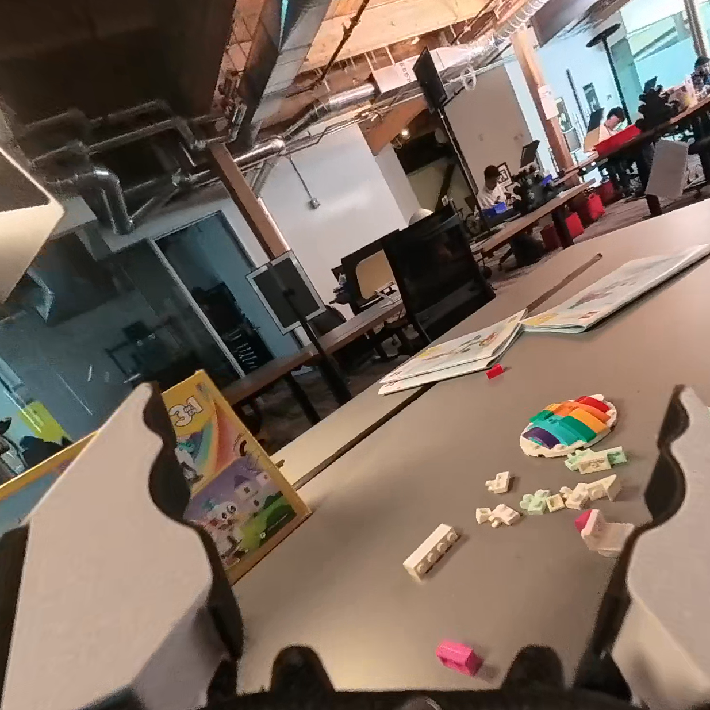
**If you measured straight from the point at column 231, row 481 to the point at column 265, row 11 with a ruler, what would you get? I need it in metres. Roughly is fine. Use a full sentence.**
The point at column 231, row 481 and the point at column 265, row 11 sit about 4.4 meters from each other.

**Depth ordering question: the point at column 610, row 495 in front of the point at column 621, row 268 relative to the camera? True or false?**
true

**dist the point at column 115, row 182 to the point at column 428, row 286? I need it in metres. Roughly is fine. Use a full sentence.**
The direct distance between the point at column 115, row 182 and the point at column 428, row 286 works out to 3.7 meters.

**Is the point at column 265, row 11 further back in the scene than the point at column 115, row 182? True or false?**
false

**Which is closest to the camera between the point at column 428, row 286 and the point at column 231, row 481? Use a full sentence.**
For the point at column 428, row 286 versus the point at column 231, row 481, closer to the camera is the point at column 231, row 481.

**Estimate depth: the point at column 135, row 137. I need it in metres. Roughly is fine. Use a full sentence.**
From where the picture was taken, the point at column 135, row 137 is about 4.7 meters away.

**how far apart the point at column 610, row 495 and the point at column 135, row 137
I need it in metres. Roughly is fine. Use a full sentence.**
A straight line from the point at column 610, row 495 to the point at column 135, row 137 would be 5.2 meters long.

